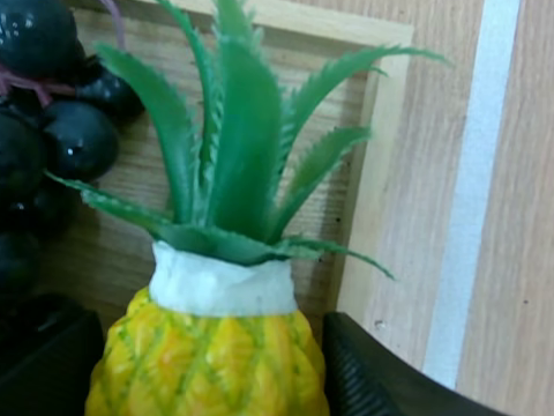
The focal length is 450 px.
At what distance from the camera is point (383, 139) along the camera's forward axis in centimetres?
12.5

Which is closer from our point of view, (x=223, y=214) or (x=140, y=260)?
(x=223, y=214)

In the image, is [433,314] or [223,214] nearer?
[223,214]

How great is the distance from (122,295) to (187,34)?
0.08m

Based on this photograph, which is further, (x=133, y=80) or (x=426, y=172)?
(x=426, y=172)

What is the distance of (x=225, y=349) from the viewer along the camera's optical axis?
0.08m

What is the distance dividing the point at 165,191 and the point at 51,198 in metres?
0.04

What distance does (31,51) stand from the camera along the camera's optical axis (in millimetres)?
100

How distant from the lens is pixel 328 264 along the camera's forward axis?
0.14 metres

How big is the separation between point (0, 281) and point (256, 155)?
6.3cm

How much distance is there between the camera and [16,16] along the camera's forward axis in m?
0.10

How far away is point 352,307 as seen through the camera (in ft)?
0.41

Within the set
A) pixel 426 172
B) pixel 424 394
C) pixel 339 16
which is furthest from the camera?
pixel 426 172

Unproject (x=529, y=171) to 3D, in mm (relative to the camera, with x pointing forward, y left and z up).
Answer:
(152, -84, 12)

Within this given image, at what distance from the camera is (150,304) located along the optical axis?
9.2cm

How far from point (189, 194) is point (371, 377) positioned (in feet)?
0.16

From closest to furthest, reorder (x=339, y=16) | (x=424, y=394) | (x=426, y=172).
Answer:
(x=424, y=394)
(x=339, y=16)
(x=426, y=172)

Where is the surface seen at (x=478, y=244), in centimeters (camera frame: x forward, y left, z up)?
(15.1, -6.7, -1.2)

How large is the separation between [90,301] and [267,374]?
77 mm

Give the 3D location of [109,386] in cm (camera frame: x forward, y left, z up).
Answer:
(8.5, 3.2, -3.4)

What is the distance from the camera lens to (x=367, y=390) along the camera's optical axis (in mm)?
83

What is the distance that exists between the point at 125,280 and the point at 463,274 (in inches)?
4.33

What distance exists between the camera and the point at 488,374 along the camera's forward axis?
151 mm
